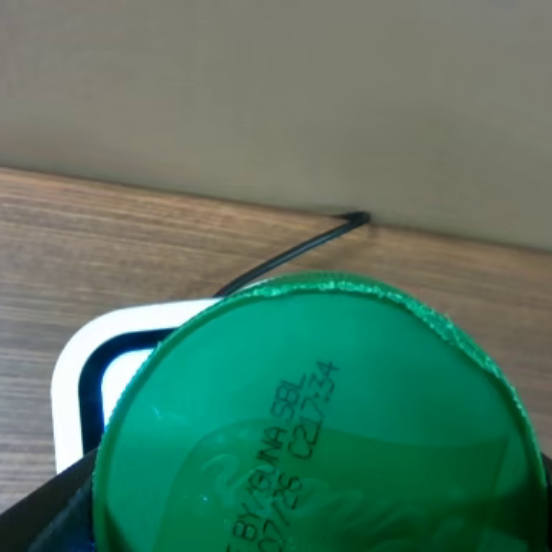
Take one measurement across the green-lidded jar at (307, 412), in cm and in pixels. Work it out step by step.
Actual size ≈ 6.0 cm
Edge pixels: (114, 412), (525, 412)
Size in pixels = 525 − 114 = 411 px
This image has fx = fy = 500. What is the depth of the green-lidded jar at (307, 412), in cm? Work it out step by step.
Distance from the camera = focal length × actual size ÷ size in pixels = 500 × 6.0 ÷ 411 = 7.3 cm
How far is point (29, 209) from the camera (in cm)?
25.7
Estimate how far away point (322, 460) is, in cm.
7.0
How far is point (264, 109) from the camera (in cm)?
22.6
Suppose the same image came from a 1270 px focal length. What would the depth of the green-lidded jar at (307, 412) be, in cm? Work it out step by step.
Distance from the camera = focal length × actual size ÷ size in pixels = 1270 × 6.0 ÷ 411 = 18.5 cm
